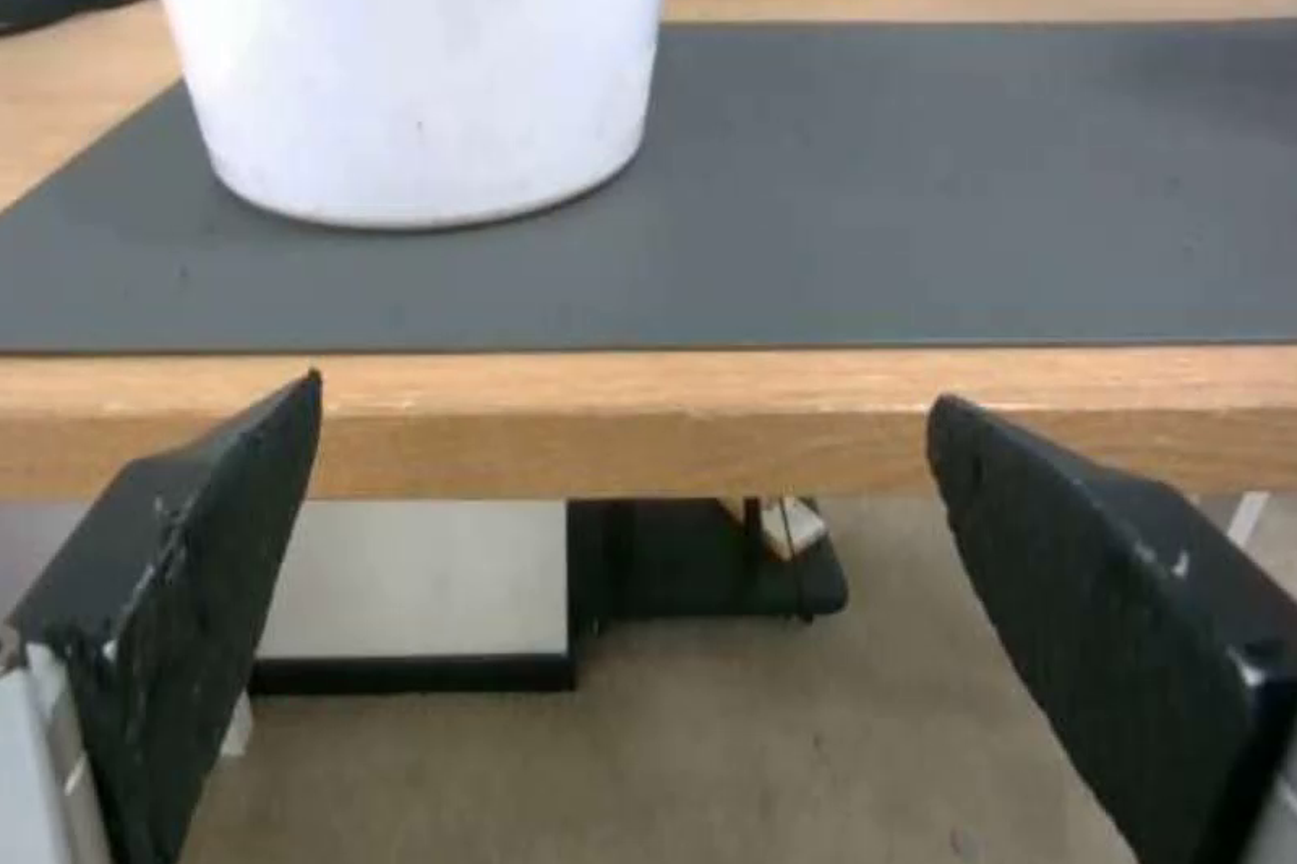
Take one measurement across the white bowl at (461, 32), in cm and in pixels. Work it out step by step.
Physical size: about 18.5 cm
Edges: (171, 32), (659, 32)
Size in pixels = 659 - 171 = 488 px
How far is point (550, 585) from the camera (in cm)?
113.6
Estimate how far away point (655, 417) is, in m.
0.23
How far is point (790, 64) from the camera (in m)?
0.50
